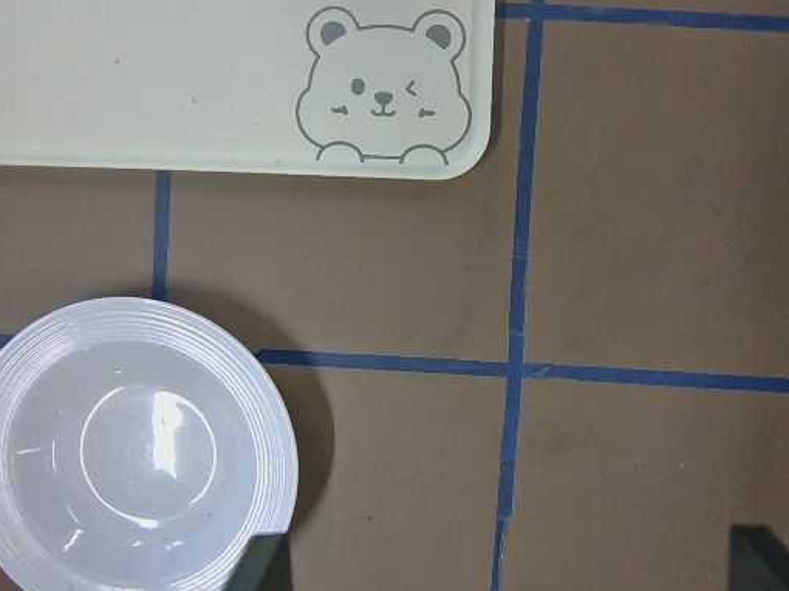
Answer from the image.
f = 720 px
offset from gripper axis to the bear seen at (381,99)	6.0 cm to the left, then 14.6 cm up.
axial distance tip to the bear seen at (381,99)	33.7 cm.
